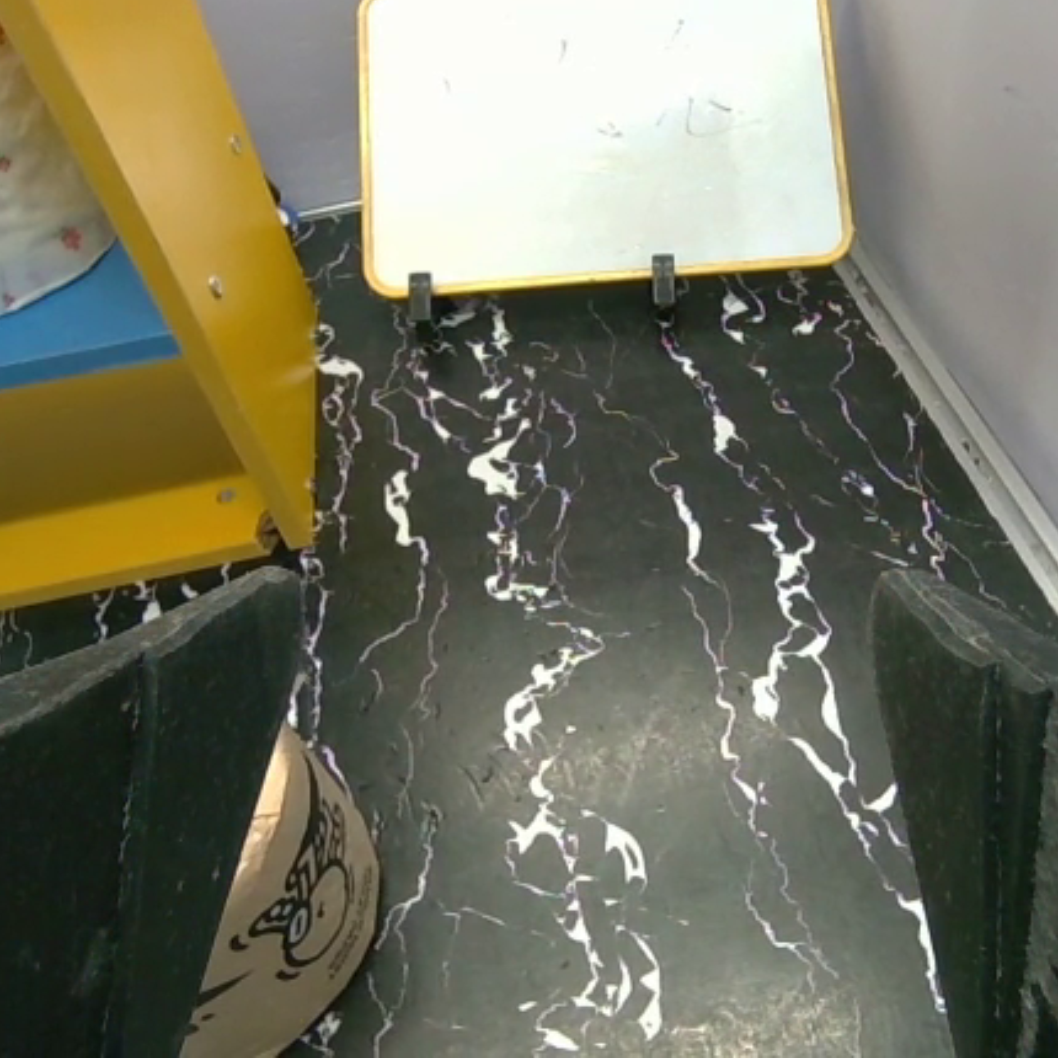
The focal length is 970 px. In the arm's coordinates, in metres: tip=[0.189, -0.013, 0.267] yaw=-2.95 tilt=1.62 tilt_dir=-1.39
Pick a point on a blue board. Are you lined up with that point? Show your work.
Blue board: pixel (102, 321)
Spot straight below the gripper: (669, 1015)
Error right in the picture ≈ -0.216 m
Error up in the picture ≈ 0.231 m
Picture right, in the arm's axes = (cos(yaw), sin(yaw)) = (cos(-2.95), sin(-2.95)) = (-0.982, -0.190)
Picture up, in the arm's axes = (-sin(yaw), cos(yaw)) = (0.190, -0.982)
Move = error right * picture right + error up * picture up = -0.216 * (-0.982, -0.190) + 0.231 * (0.190, -0.982) = (0.256, -0.186) m
Target = tip + move = (0.189, -0.013) + (0.256, -0.186) = (0.445, -0.199) m
Distance to move = sqrt(0.256^2 + (-0.186)^2) = 0.316 m
Lined up (within 0.02 m)? 0.316 >= 0.02, so no
